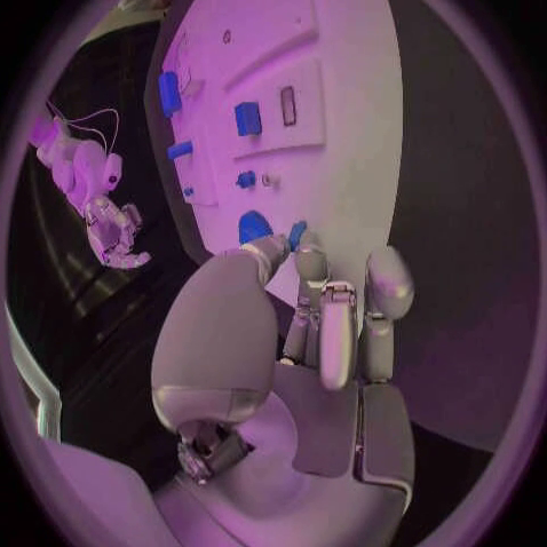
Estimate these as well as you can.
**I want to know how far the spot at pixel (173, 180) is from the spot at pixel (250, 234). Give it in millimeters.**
375

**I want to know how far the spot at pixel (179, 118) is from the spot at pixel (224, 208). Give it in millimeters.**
182

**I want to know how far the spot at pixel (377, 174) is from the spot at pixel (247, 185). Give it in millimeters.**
124

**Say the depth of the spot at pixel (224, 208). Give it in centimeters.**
22.7

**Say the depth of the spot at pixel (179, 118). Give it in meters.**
0.199

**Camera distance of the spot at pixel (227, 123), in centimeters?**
13.7

